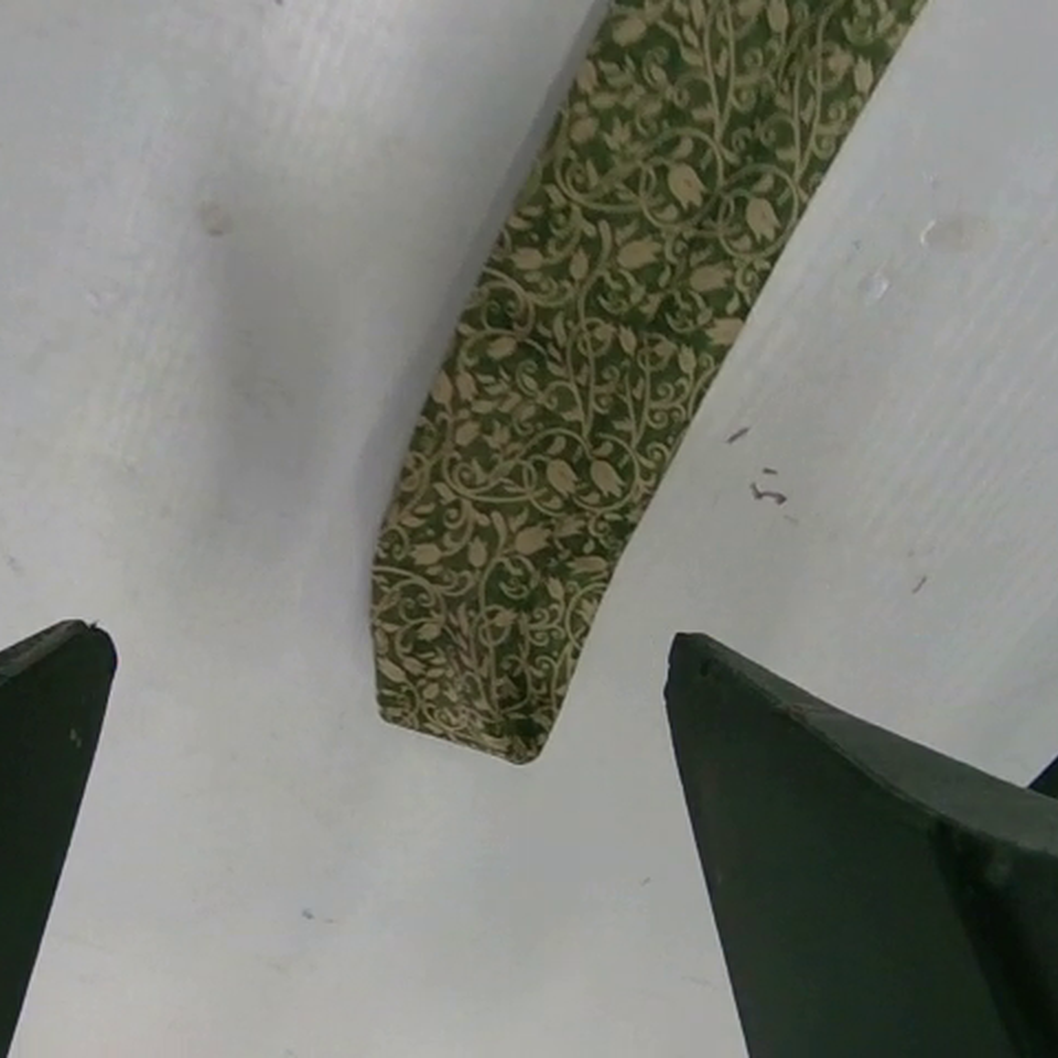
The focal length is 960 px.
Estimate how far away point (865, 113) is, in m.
0.177
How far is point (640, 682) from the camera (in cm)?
23.3
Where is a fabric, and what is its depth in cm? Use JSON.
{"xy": [721, 82], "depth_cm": 17.2}
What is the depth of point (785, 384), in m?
0.200
